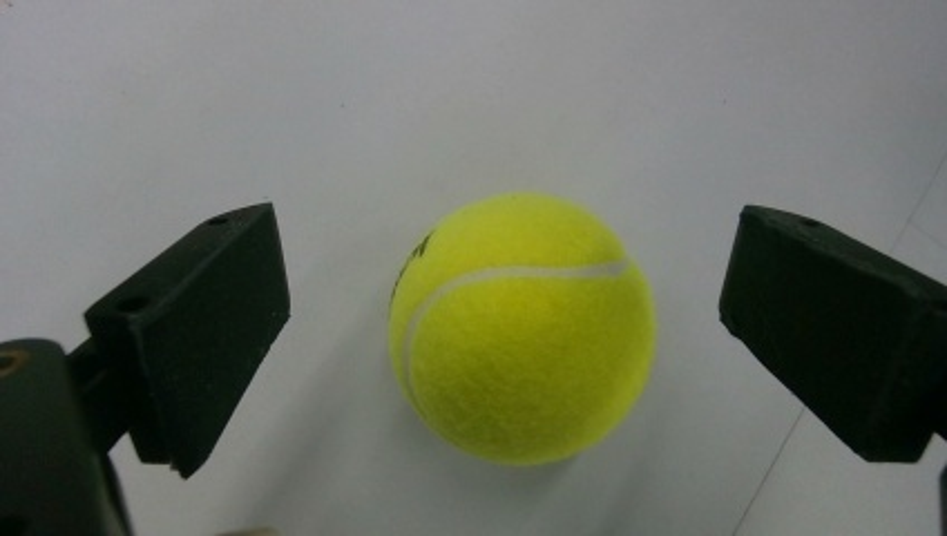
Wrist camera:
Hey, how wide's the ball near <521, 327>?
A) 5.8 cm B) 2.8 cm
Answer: A
